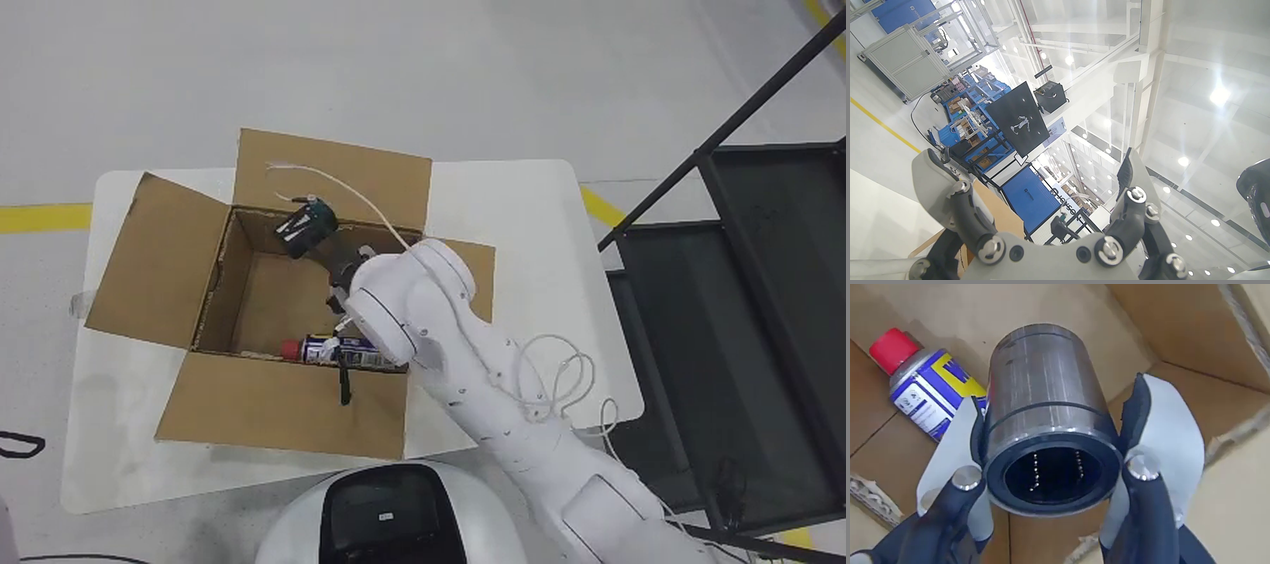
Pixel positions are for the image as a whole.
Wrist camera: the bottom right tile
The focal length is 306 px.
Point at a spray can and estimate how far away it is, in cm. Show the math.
Pixel: (925, 382)
Edges: (894, 406), (946, 352)
Apparent size = √((946 - 894)² + (406 - 352)²) = 75 px
True size ≈ 6.2 cm
Depth = focal length × true size / apparent size = 306 × 6.2 / 75 = 25.3 cm
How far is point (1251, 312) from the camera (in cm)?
15.3
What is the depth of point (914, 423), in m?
0.275
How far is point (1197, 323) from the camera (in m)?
0.201
